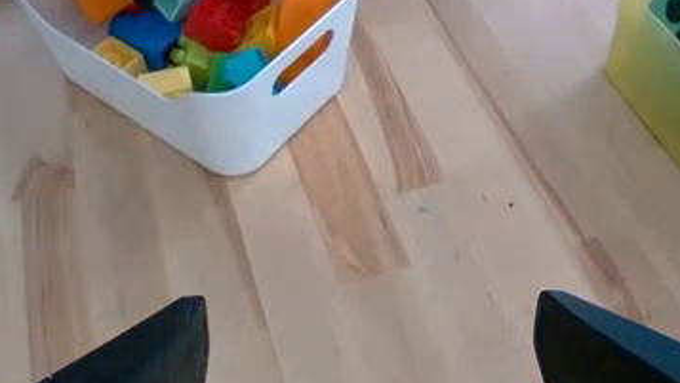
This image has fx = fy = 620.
Input: Stitching this image onto the left end of a panorama, would the white tray located at (x=221, y=128) sit nearer the stitch line than the far edge? Return JSON.
Output: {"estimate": "no"}
Input: Counting pixel columns from the left edge, does the white tray located at (x=221, y=128) come after the middle column? Return JSON.
Output: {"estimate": "no"}
